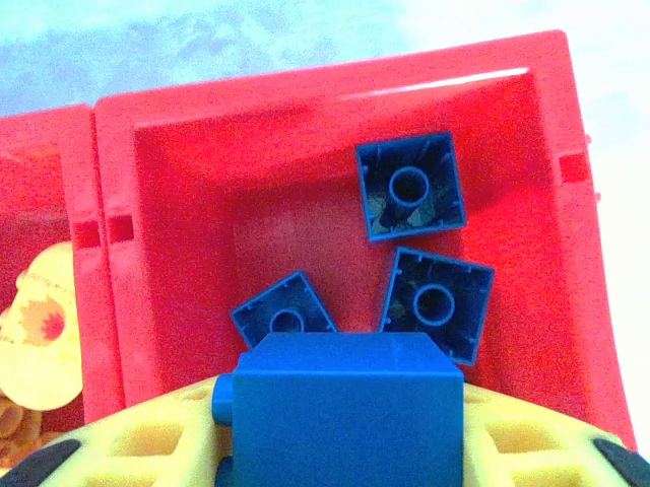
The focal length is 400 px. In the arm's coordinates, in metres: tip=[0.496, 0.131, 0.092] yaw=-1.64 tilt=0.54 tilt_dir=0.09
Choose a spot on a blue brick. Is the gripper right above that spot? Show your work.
Blue brick: at (391, 167)
Where the gripper would land: (327, 398)
Offset right in the picture ≈ 0.019 m
Offset up in the picture ≈ 0.068 m
Picture right, in the arm's axes = (cos(yaw), sin(yaw)) = (cos(-1.64), sin(-1.64)) = (-0.069, -0.998)
Picture up, in the arm's axes = (-sin(yaw), cos(yaw)) = (0.998, -0.069)
Move = offset right · picture right + offset up · picture up = 0.019 · (-0.069, -0.998) + 0.068 · (0.998, -0.069) = (0.067, -0.024) m
Target = tip + move = (0.496, 0.131) + (0.067, -0.024) = (0.563, 0.107) m
Length of the move = √(0.067² + (-0.024)²) = 0.071 m
Lined up (within 0.02 m)? 0.071 ≥ 0.02, so no
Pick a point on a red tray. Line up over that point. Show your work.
Red tray: at (231, 180)
Where the gripper would land: (327, 398)
Offset right in the picture ≈ -0.042 m
Offset up in the picture ≈ 0.067 m
Picture right, in the arm's axes = (cos(yaw), sin(yaw)) = (cos(-1.64), sin(-1.64)) = (-0.069, -0.998)
Picture up, in the arm's axes = (-sin(yaw), cos(yaw)) = (0.998, -0.069)
Move = offset right · picture right + offset up · picture up = -0.042 · (-0.069, -0.998) + 0.067 · (0.998, -0.069) = (0.070, 0.037) m
Target = tip + move = (0.496, 0.131) + (0.070, 0.037) = (0.566, 0.168) m
Length of the move = √(0.070² + 0.037²) = 0.079 m
Lined up before the move (within 0.02 m)? 0.079 ≥ 0.02, so no
